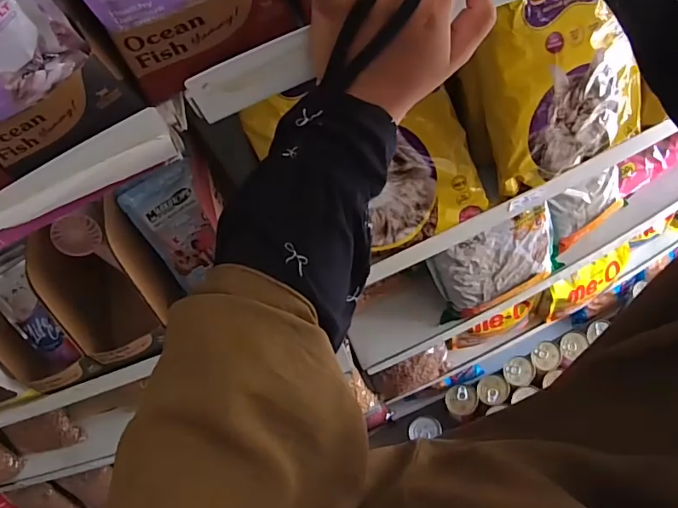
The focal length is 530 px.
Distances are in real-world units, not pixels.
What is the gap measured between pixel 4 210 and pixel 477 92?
0.412m

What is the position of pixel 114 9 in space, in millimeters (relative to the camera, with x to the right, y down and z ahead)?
(-113, -124, 230)

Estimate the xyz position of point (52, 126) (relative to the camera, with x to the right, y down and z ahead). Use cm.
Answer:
(-16.2, -7.1, 26.2)

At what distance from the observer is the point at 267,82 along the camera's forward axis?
0.303 metres

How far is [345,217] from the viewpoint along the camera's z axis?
29.2 centimetres

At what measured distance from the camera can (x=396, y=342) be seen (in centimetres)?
82.0

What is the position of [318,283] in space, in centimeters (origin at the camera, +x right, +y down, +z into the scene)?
(-1.1, 1.6, 29.0)

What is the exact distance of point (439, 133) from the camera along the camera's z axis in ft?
1.667

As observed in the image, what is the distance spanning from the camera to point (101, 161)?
11.41 inches

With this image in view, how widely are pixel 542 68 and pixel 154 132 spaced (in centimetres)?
33.3

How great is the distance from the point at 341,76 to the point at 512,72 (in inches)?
8.57

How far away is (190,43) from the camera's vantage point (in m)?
0.266

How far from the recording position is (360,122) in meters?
0.283

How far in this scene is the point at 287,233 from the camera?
0.920 ft

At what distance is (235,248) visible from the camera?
296 millimetres
